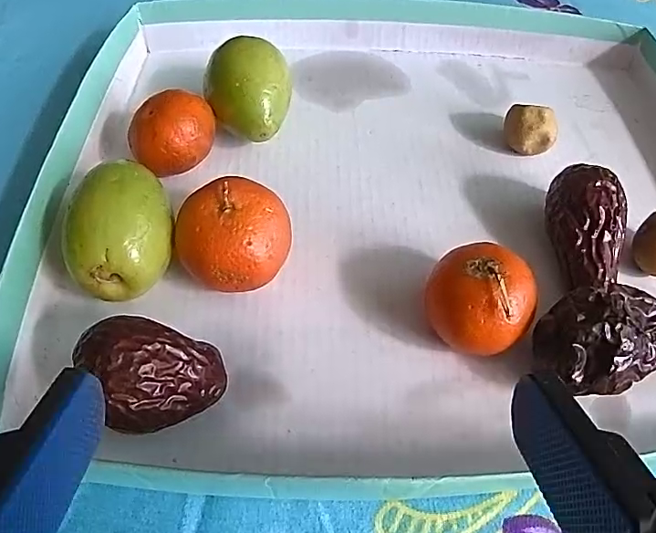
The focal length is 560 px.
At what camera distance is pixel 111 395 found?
14.3 cm

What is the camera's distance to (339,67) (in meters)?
0.271

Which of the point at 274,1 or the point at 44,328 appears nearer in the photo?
the point at 44,328

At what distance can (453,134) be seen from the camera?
0.802 ft

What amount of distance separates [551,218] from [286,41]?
0.547 feet

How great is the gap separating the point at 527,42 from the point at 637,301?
0.179 meters

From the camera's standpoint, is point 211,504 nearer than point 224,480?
No

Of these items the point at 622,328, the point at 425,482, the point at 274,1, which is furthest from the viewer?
the point at 274,1

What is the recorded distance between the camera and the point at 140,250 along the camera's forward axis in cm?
17.0

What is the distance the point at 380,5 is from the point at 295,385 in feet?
0.647

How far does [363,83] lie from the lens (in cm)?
26.3

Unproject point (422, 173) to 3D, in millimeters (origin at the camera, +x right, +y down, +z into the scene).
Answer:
(40, -38, 228)

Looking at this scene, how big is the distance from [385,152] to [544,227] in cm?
7.4

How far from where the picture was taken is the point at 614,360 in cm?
14.9

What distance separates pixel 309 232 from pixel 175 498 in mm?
107

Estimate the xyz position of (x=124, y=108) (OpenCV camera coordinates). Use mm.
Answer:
(-97, -75, 247)

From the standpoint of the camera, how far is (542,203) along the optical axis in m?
0.222

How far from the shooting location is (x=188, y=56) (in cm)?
27.5

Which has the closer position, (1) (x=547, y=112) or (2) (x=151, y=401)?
(2) (x=151, y=401)

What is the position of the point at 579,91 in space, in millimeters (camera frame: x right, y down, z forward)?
(138, -92, 271)

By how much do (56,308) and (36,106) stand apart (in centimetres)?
13.0

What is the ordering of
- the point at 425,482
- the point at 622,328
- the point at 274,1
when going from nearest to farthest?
the point at 425,482 → the point at 622,328 → the point at 274,1

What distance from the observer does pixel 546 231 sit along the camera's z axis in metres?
0.203
